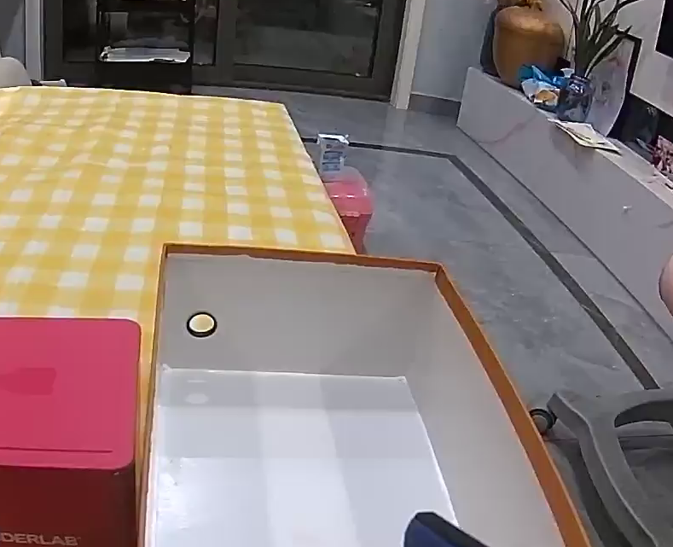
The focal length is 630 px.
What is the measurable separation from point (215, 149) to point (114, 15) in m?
2.165

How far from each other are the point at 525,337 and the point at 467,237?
1.617 ft

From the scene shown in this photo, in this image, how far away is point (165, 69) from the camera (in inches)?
102.30

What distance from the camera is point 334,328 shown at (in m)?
0.503

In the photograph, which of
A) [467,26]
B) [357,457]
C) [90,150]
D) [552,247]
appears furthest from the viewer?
[467,26]

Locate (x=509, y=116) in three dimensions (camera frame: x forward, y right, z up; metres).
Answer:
(2.481, 0.716, 0.641)

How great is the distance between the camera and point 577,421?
3.531 feet

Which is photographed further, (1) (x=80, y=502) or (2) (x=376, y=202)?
(2) (x=376, y=202)

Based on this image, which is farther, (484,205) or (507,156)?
(507,156)

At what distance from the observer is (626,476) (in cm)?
95.9

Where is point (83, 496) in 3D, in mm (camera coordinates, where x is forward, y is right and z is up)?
(261, -114, -101)

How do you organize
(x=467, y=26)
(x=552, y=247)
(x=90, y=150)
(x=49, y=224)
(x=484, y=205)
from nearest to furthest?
(x=49, y=224) < (x=90, y=150) < (x=552, y=247) < (x=484, y=205) < (x=467, y=26)

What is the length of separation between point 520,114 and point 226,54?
137.0cm

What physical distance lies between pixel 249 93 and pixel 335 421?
2572mm

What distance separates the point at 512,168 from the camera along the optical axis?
2.454 m

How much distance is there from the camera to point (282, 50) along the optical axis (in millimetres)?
3030

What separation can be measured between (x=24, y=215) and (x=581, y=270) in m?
1.599

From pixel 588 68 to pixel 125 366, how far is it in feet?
7.390

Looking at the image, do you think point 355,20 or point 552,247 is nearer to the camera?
point 552,247

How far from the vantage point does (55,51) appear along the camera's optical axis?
101.90 inches

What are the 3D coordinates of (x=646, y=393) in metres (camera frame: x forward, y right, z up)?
(1.160, 0.631, -0.213)

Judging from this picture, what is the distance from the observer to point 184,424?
444 mm

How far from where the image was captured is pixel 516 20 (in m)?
2.432
